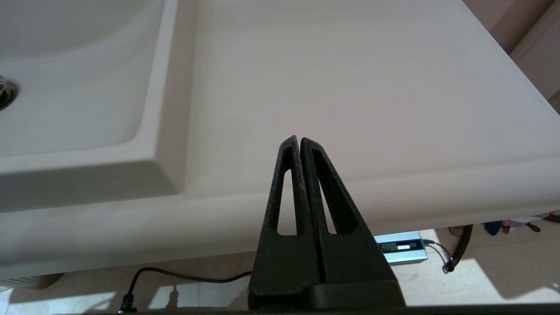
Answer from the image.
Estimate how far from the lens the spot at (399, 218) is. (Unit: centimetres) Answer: 23.9 cm
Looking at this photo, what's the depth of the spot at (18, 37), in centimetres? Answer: 40.7 cm
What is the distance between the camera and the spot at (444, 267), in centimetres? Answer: 91.9 cm
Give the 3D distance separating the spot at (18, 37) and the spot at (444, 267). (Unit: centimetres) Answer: 118.1 cm
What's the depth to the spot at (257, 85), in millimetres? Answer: 311 mm
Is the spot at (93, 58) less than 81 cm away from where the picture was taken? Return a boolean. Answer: true
